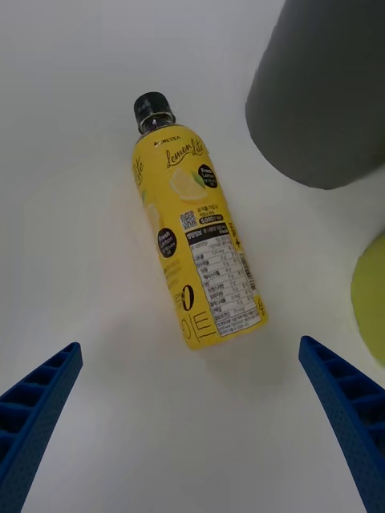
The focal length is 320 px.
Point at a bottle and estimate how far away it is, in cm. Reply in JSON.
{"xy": [208, 278], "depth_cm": 21.0}
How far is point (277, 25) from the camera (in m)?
0.248
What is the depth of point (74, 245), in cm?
25.7
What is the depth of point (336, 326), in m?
0.291
